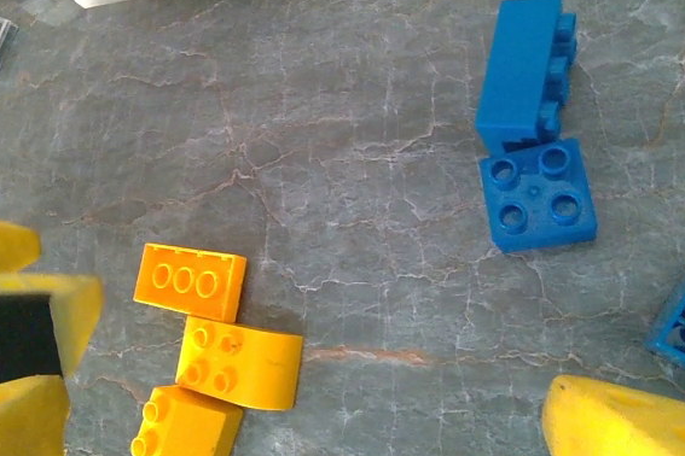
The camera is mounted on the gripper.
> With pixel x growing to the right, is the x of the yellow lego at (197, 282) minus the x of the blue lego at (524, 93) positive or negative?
negative
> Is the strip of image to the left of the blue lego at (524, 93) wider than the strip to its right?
yes
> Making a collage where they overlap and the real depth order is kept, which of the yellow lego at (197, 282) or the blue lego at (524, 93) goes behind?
the yellow lego
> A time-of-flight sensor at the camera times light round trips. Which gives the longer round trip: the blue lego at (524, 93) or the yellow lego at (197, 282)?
the yellow lego
